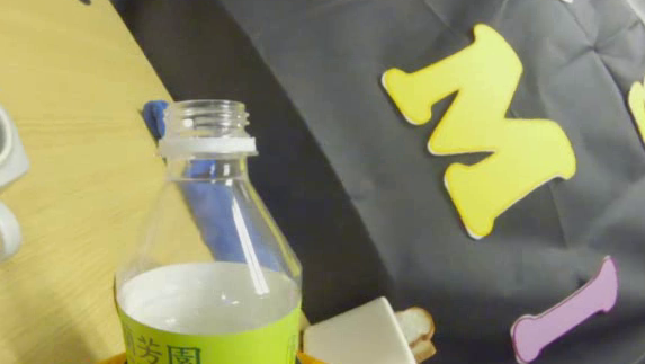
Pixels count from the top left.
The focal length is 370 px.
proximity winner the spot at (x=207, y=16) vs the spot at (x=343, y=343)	the spot at (x=343, y=343)
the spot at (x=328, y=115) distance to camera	57.8 centimeters
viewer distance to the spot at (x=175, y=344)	8.6 centimeters
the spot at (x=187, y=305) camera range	9.0 centimeters
